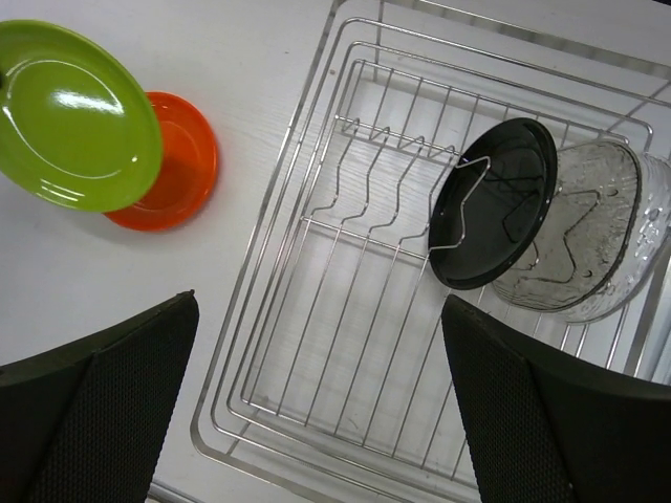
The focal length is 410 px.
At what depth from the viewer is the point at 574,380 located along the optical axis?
0.242ft

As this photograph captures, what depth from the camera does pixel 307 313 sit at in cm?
43.2

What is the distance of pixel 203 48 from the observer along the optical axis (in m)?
0.453

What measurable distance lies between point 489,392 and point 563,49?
1.462 ft

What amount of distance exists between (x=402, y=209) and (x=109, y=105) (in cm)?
27.9

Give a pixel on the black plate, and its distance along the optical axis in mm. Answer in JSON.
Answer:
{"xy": [493, 204], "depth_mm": 331}

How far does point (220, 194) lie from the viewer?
17.52 inches

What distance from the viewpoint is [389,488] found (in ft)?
1.370

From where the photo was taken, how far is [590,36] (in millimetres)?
416

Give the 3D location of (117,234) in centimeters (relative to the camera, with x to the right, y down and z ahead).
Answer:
(-24.2, -2.6, 45.4)

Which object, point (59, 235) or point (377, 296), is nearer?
point (377, 296)

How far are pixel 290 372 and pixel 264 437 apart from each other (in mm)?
75

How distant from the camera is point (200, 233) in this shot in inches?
17.54

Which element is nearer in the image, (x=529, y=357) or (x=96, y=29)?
(x=529, y=357)

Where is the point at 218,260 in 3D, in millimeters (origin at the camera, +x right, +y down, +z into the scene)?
(-126, 3, 443)

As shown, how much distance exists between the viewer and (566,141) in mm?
415

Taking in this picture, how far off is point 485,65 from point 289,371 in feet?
1.245

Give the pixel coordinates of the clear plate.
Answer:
[598,241]

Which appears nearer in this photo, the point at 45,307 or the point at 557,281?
the point at 557,281
